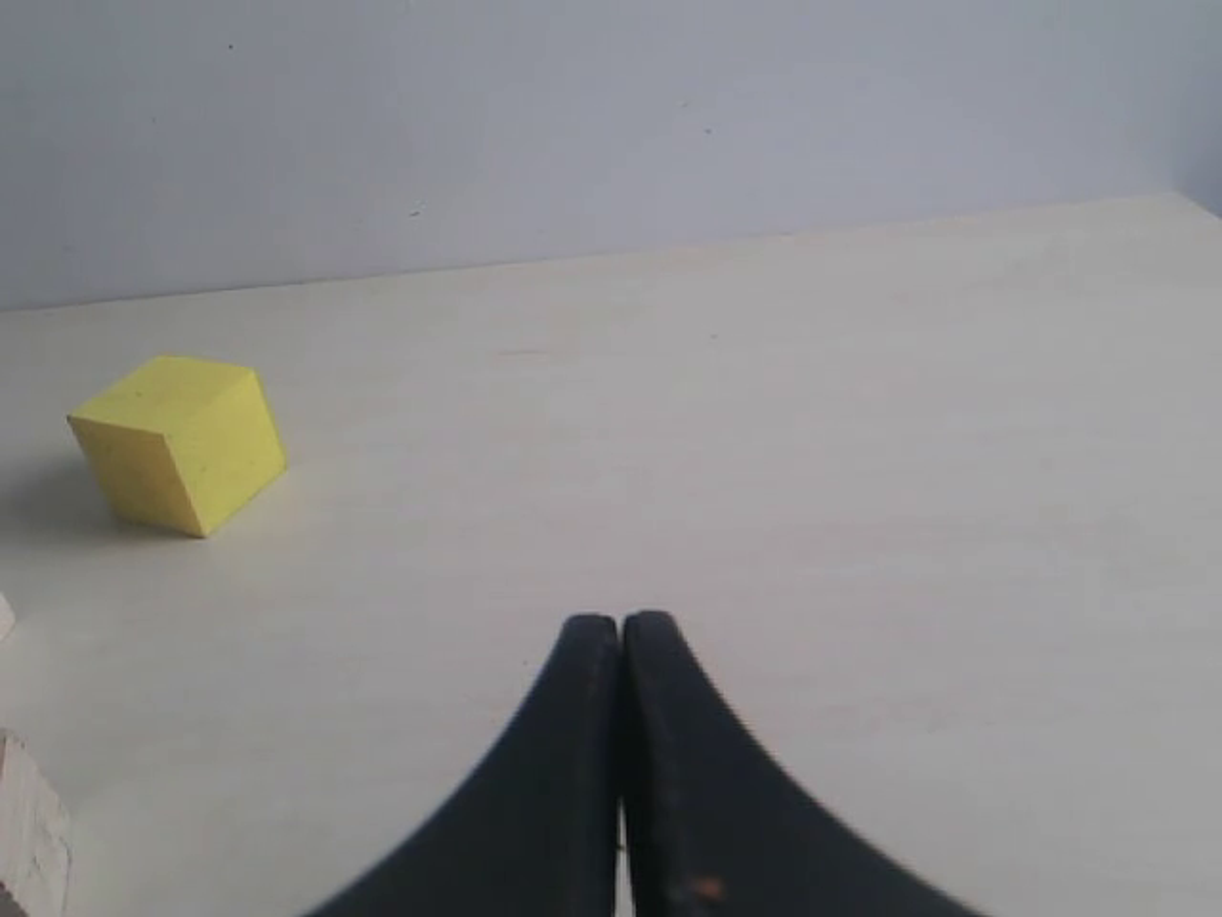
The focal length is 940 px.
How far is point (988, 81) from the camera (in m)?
0.634
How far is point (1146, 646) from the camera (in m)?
0.349
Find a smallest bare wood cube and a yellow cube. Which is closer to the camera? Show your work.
Smallest bare wood cube: at (35, 858), depth: about 29.0 cm
Yellow cube: at (180, 440), depth: about 42.2 cm
Comparison: 29.0 < 42.2
Answer: smallest bare wood cube
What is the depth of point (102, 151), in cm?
63.4
